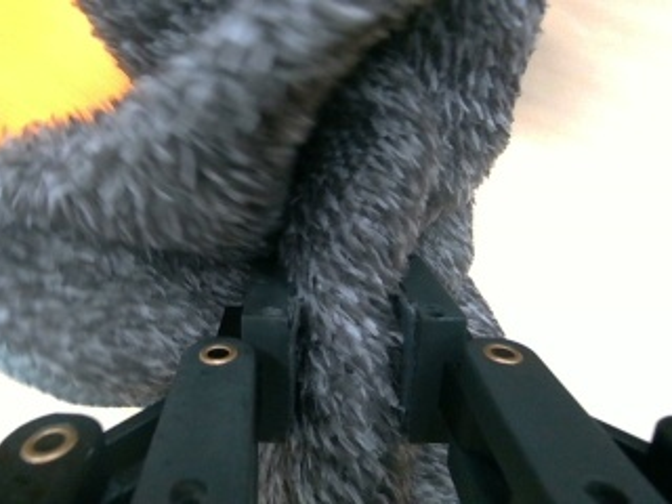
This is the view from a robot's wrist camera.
- camera proximity pixel 437,269 vs pixel 248,72: pixel 248,72
- pixel 248,72–the grey furry fabric located at 269,190 distance: 2.1 cm
- greater camera distance (pixel 647,305, pixel 500,87): pixel 647,305
- closer to viewer pixel 108,303 vs pixel 232,381: pixel 232,381
- the grey furry fabric located at 269,190 range from camera: 8.1 cm
- depth reading for pixel 299,124: 7.8 cm
